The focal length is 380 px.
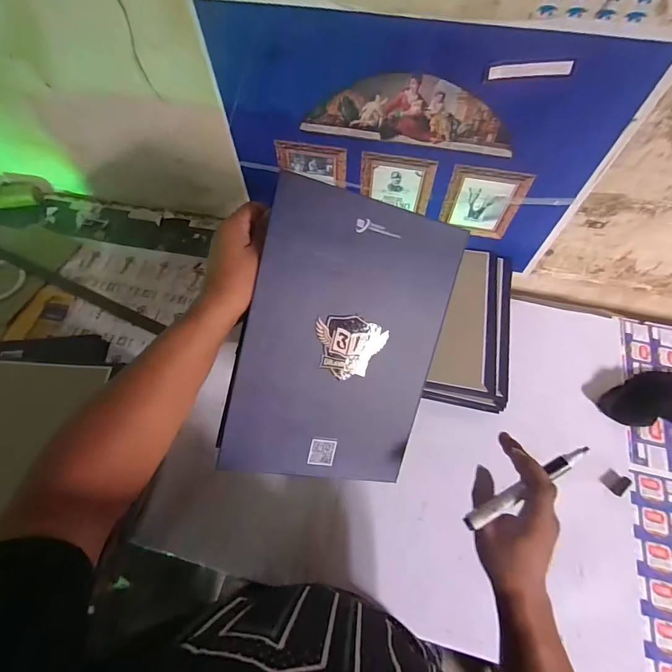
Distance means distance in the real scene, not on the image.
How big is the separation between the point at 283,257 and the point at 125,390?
189 millimetres

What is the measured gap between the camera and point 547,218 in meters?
0.66

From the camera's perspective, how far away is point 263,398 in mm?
394

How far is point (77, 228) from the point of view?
80.9cm

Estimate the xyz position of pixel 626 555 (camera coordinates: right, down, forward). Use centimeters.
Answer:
(43.4, 32.9, 56.4)

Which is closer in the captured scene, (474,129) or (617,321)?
(474,129)

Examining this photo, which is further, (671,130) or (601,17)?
(671,130)

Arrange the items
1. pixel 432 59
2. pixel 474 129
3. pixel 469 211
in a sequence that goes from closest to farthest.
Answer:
pixel 432 59
pixel 474 129
pixel 469 211

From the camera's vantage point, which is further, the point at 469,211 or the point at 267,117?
the point at 469,211

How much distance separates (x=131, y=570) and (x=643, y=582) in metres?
0.75

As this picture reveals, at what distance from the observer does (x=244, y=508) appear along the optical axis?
604mm

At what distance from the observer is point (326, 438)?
0.41m

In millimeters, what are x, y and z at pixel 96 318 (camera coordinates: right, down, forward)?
(-443, -32, 699)

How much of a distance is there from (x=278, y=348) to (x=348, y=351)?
0.242 feet

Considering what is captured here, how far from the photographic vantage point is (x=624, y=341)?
714 mm

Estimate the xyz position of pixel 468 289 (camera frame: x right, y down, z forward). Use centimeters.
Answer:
(25.6, -8.9, 73.1)

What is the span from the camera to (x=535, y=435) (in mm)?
705

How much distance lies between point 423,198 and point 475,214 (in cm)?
9.8

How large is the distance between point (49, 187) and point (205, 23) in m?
0.59

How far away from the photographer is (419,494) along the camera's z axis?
1.977 feet

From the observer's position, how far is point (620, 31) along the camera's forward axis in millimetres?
413

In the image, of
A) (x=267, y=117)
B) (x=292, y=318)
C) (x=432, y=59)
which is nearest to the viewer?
(x=292, y=318)

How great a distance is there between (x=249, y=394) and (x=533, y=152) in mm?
527
